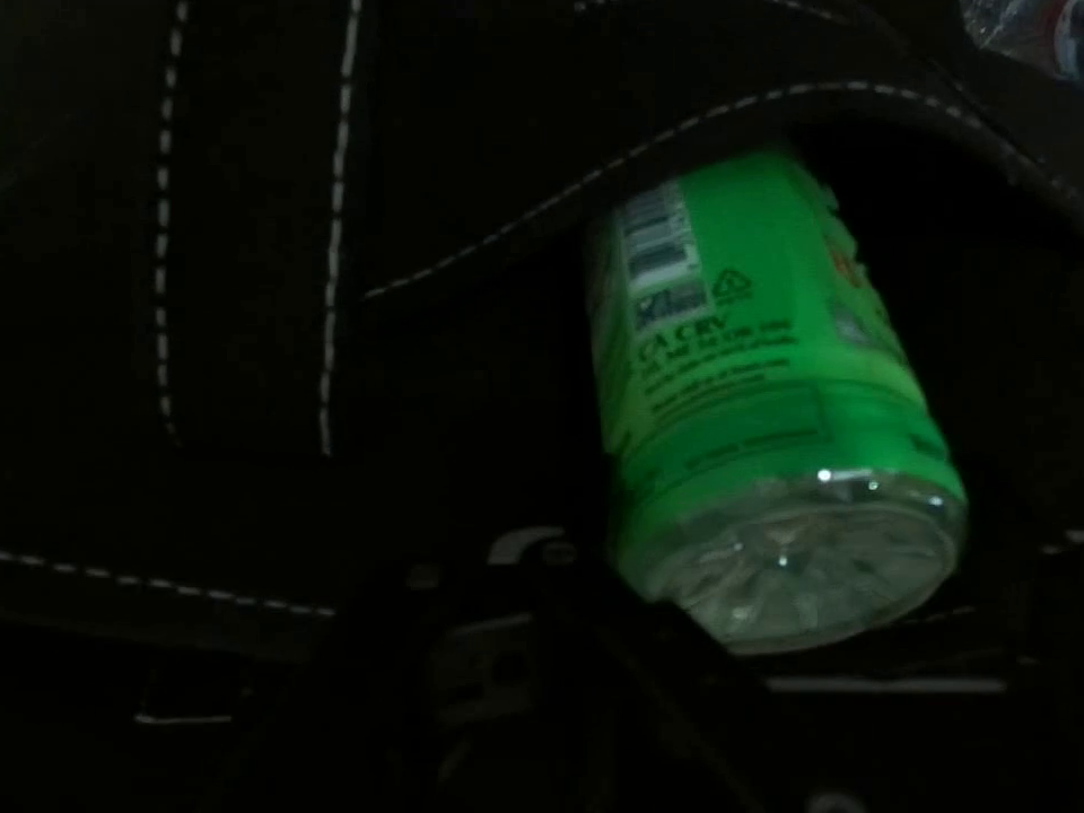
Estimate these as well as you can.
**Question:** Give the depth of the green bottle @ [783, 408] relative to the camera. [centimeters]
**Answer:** 14 centimeters.

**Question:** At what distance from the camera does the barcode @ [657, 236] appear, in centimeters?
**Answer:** 18 centimeters.

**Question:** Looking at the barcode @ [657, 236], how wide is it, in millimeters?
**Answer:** 15 millimeters.

